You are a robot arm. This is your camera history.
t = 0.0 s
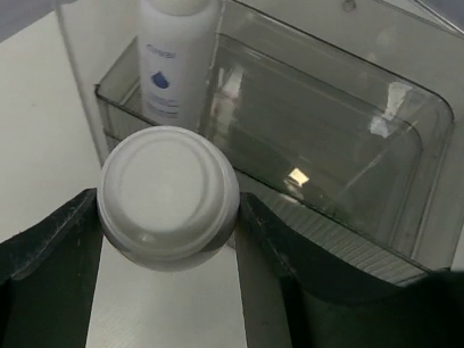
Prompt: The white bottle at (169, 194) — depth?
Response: The picture puts the white bottle at (169, 194) at a depth of 12.1 cm.

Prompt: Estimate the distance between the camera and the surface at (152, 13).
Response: The surface at (152, 13) has a depth from the camera of 21.1 cm.

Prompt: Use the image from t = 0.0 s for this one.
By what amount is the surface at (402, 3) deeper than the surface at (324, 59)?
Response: The front-to-back separation from the surface at (324, 59) back to the surface at (402, 3) is 16.3 cm.

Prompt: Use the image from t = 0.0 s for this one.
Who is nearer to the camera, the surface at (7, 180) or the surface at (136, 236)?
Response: Between the surface at (7, 180) and the surface at (136, 236), the one more in the foreground is the surface at (136, 236).

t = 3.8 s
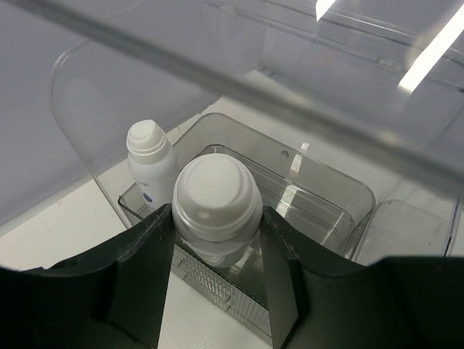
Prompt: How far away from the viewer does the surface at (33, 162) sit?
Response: From the lens, the surface at (33, 162) is about 43.5 cm away.

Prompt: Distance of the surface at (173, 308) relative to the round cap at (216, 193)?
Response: From the round cap at (216, 193) to the surface at (173, 308) it is 33.8 cm.

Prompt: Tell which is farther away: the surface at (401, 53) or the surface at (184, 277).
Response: Of the surface at (401, 53) and the surface at (184, 277), the one farther from the camera is the surface at (401, 53).

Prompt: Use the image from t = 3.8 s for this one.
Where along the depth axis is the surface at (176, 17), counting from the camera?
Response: The camera's distance to the surface at (176, 17) comes out to 45.9 cm.

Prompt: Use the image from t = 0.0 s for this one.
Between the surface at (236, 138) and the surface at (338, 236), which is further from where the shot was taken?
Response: In terms of distance to the camera, between the surface at (338, 236) and the surface at (236, 138) the larger belongs to the surface at (236, 138).

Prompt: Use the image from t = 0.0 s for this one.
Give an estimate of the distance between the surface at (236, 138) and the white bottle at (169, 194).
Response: The white bottle at (169, 194) lies at a distance from the surface at (236, 138) of about 30.8 cm.

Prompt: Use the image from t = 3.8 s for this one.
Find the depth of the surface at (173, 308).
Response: The scene depth at the surface at (173, 308) is 39.3 cm.

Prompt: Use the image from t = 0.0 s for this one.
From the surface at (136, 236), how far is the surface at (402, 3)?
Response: The vector from the surface at (136, 236) to the surface at (402, 3) has a length of 56.2 cm.

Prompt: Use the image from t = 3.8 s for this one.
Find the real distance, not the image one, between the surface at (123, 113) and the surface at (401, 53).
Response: The real-world distance between the surface at (123, 113) and the surface at (401, 53) is approximately 48.8 cm.

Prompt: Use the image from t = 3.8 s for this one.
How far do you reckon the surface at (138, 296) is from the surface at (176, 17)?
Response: Going straight from the surface at (138, 296) to the surface at (176, 17) covers 48.1 cm.

